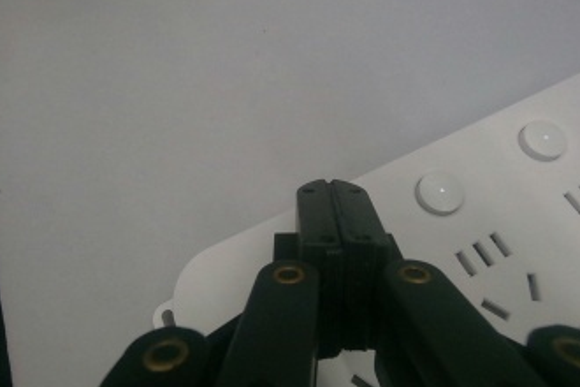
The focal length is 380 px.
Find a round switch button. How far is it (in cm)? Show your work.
Pixel: (442, 192)
Opposite edges: (415, 194), (463, 194)
Span in the image = 463 - 415 = 48 px
Actual span ≈ 1.5 cm
Depth = focal length · actual span / span in the image = 380 · 1.5 / 48 = 11.9 cm
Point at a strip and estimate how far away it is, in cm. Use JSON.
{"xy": [549, 233], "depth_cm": 11.3}
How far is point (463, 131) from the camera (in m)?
0.13
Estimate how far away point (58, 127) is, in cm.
16.8
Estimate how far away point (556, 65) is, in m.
0.18
